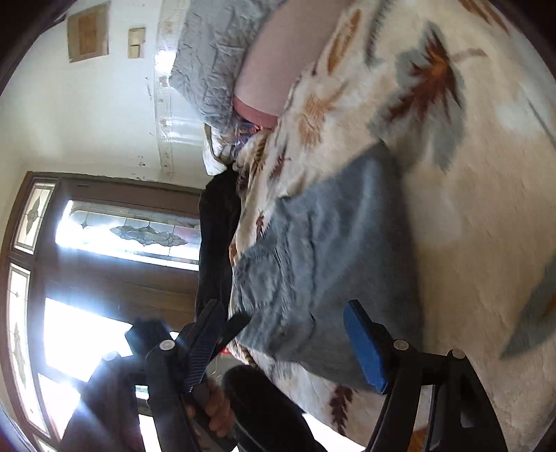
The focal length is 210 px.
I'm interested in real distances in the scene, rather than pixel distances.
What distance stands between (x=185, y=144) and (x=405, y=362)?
138.0 centimetres

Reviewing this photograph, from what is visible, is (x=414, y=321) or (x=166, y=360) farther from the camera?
(x=414, y=321)

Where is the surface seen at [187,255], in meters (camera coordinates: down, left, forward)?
(0.069, 0.614, 1.296)

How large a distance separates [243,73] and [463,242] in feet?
2.246

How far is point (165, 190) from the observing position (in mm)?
1330

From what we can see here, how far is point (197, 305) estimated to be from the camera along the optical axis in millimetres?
760

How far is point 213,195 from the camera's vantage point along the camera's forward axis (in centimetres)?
84.3

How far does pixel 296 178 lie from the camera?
34.6 centimetres

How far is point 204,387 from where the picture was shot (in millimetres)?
215

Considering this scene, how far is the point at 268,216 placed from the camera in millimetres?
464

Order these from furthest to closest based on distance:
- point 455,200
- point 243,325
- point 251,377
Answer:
point 251,377
point 243,325
point 455,200

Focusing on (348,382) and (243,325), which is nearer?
(348,382)

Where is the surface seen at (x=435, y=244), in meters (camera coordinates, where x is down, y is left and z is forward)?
(0.000, -0.095, 0.107)

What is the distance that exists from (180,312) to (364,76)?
1368 mm

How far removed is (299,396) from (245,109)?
77.4 cm

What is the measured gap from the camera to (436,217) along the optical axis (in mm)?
109

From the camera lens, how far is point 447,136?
9.8 centimetres

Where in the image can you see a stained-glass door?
(104,243)
